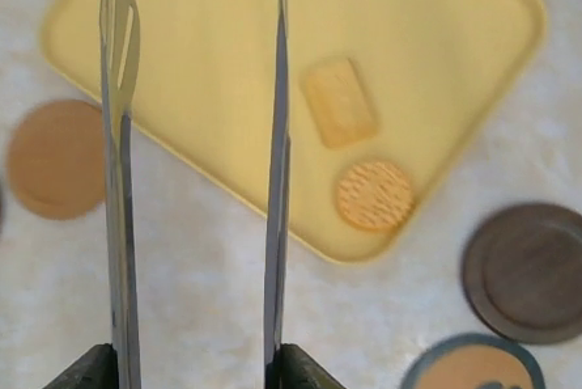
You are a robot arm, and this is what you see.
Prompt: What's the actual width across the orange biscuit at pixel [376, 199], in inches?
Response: 1.9

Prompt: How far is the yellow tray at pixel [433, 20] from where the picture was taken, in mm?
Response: 381

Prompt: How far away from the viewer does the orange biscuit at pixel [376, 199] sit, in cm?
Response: 36.6

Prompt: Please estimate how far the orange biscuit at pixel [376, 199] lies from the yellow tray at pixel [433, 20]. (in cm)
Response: 13.2

